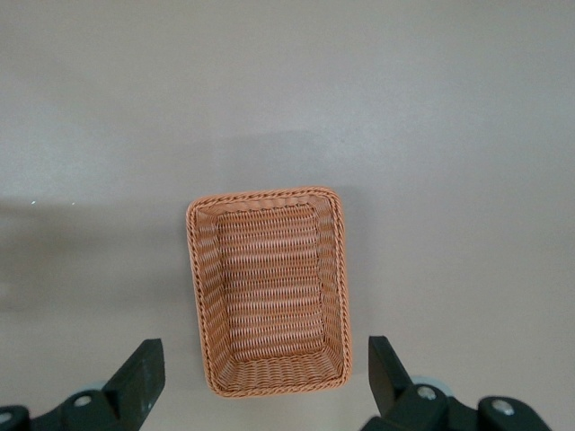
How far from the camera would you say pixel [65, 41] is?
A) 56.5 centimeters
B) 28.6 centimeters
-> A) 56.5 centimeters
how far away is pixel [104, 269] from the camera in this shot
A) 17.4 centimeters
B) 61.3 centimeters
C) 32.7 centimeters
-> B) 61.3 centimeters
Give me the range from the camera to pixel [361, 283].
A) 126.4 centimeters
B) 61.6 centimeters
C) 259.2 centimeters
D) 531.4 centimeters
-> B) 61.6 centimeters
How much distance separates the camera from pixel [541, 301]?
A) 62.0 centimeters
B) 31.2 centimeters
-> A) 62.0 centimeters
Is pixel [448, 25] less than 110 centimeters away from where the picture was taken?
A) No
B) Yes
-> B) Yes
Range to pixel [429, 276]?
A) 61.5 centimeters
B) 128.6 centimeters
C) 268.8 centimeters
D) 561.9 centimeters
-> A) 61.5 centimeters
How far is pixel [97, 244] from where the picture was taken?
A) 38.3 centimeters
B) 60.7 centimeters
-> B) 60.7 centimeters
